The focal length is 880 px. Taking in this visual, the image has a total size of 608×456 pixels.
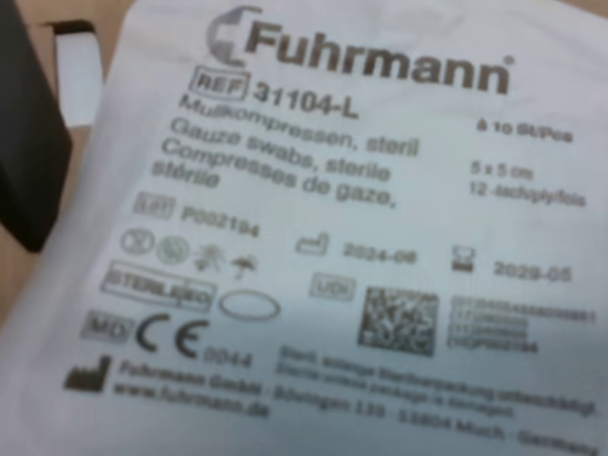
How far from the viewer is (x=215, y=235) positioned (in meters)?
0.10

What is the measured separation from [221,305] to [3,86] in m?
0.04

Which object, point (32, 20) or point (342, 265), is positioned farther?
point (32, 20)

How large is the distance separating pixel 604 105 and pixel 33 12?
108 millimetres

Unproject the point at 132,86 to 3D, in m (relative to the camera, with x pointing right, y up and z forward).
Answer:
(-0.023, 0.019, 0.119)

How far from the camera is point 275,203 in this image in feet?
0.35

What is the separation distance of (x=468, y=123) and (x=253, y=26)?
0.107 feet

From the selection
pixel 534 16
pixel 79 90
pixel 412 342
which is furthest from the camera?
pixel 79 90

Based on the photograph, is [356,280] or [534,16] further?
[534,16]

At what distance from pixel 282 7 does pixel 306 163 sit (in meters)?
0.03

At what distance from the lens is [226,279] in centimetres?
10.2

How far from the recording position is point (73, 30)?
0.549 ft

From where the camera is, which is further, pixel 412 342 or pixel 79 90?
pixel 79 90

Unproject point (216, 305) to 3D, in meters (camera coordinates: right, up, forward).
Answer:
(-0.010, -0.009, 0.100)

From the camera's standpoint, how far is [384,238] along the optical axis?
0.10m

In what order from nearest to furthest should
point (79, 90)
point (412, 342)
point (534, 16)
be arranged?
1. point (412, 342)
2. point (534, 16)
3. point (79, 90)

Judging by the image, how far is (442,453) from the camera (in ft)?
0.30

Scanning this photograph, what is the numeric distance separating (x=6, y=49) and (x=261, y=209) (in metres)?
0.03

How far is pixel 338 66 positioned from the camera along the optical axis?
0.12 metres

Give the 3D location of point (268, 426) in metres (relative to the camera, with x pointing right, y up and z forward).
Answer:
(-0.004, -0.021, 0.093)

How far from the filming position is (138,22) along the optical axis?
124 mm

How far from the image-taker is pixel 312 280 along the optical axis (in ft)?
0.33
